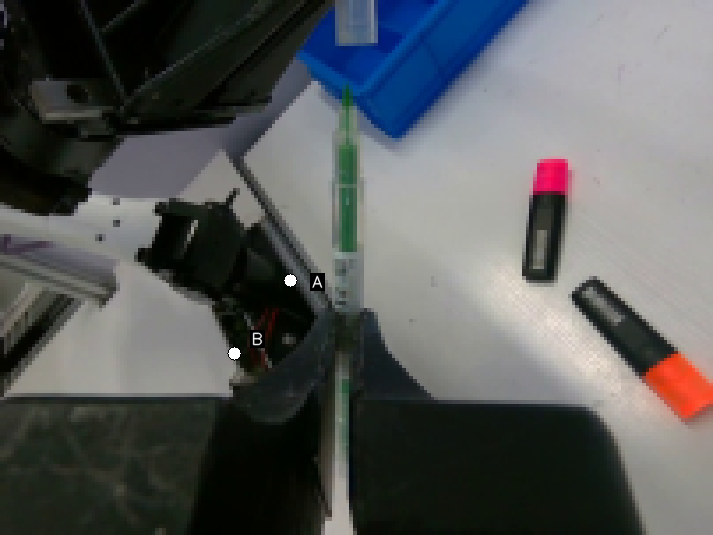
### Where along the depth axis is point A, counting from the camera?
Around 48.2cm.

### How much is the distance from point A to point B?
Around 10.9cm.

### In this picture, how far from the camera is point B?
Around 49.7cm.

